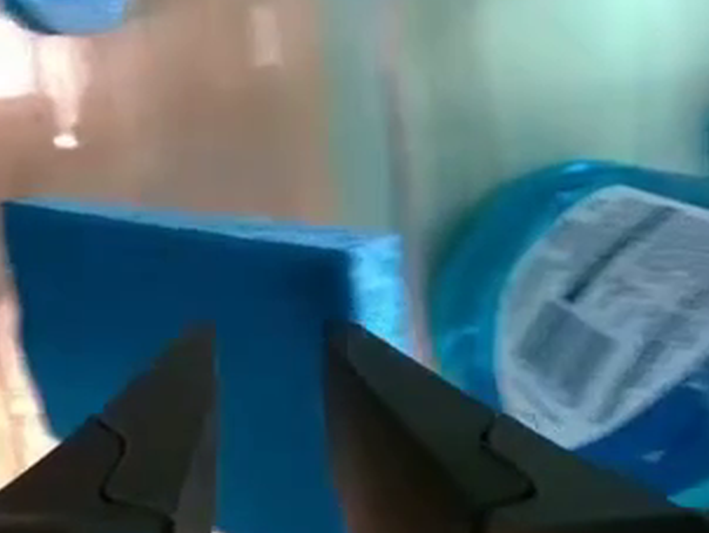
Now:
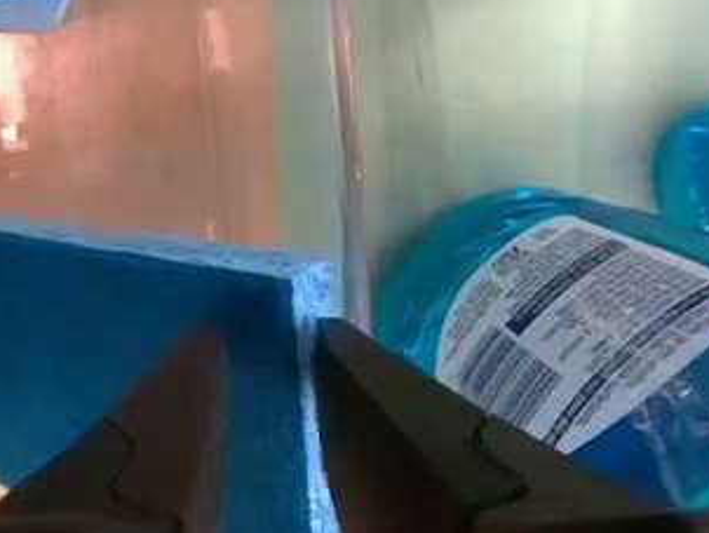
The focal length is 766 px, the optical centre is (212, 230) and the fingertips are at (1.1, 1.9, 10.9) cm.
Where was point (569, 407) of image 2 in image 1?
[625, 371]
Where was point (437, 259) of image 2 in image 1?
[494, 233]
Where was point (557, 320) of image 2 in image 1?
[612, 288]
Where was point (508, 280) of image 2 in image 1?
[562, 251]
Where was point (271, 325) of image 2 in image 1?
[336, 296]
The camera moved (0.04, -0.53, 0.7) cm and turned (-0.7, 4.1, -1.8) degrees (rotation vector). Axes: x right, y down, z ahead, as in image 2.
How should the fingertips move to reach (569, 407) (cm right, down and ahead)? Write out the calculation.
Match in image 1: (625, 371)
Lens distortion: small
Without the rotation = (625, 371) rotated by (0.7, -4.1, 1.8) degrees = (552, 368)
Disparity in y = 368 − 407 = -39 px
Pixels from centre = 368 − 230 = 138 px
Depth = (focal length × move down − pixels from centre × move ahead) / disparity = (766 × (-0.53) − 138 × 0.7) / (-39) = (-405.98 − 96.6) / (-39) = -502.58 / (-39) = 12.9 cm
Right of the camera = (x − centre x) × depth / focal length = (569 − 212) × 12.9 / 766 = 6.0 cm
Down from the camera = (y − centre y) × depth / focal length = (407 − 230) × 12.9 / 766 = 3.0 cm
From the fingertips = (right, down, depth) − fingertips = (6.0, 3.0, 12.9) − (1.1, 1.9, 10.9) = (4.9, 1.1, 2.0) cm
Would the fingertips close on that exact spot? no
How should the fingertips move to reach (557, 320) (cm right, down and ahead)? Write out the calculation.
Match in image 1: (612, 288)
Lens distortion: small
Without the rotation = (612, 288) rotated by (0.7, -4.1, 1.8) degrees = (543, 288)
Disparity in y = 288 − 320 = -32 px
Pixels from centre = 288 − 230 = 58 px
Depth = (focal length × move down − pixels from centre × move ahead) / disparity = (766 × (-0.53) − 58 × 0.7) / (-32) = (-405.98 − 40.6) / (-32) = -446.58 / (-32) = 14.0 cm
Right of the camera = (x − centre x) × depth / focal length = (557 − 212) × 14.0 / 766 = 6.3 cm
Down from the camera = (y − centre y) × depth / focal length = (320 − 230) × 14.0 / 766 = 1.6 cm
From the fingertips = (right, down, depth) − fingertips = (6.3, 1.6, 14.0) − (1.1, 1.9, 10.9) = (5.2, -0.3, 3.1) cm
Would the fingertips close on that exact spot? no
